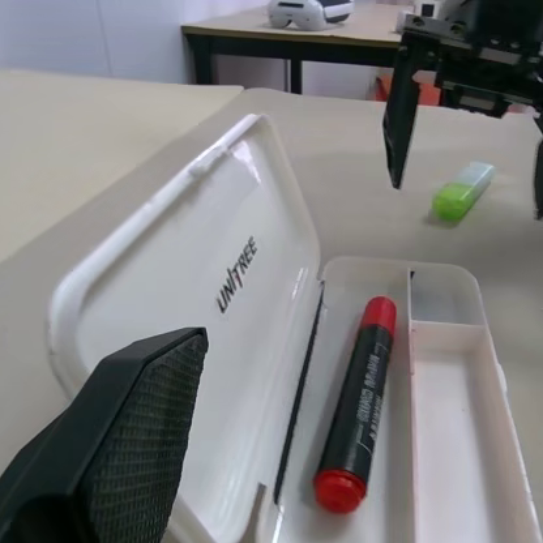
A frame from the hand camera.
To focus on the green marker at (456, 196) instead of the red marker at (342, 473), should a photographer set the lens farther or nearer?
farther
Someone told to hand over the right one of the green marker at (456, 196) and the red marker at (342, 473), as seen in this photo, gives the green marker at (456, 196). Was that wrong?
no
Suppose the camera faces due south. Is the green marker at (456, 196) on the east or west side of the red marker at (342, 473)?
west
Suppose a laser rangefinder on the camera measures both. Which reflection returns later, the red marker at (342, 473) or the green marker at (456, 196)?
the green marker
